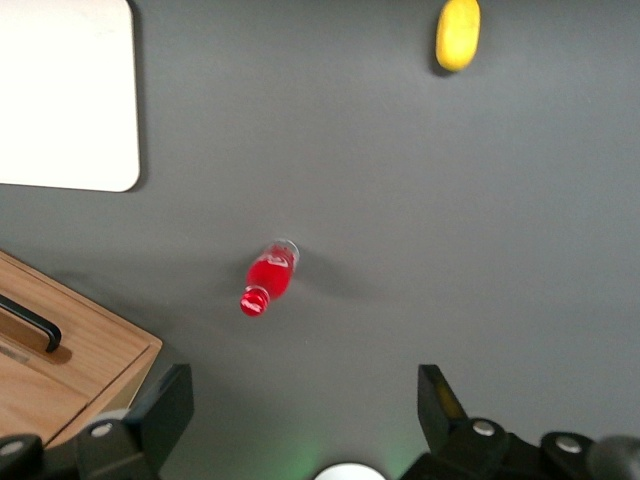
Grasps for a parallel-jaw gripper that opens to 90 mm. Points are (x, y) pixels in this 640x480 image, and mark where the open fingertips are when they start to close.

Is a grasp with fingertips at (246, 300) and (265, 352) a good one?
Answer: No

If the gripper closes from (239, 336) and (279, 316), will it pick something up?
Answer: No

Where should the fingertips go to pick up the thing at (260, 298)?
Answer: [[237, 285], [277, 304]]

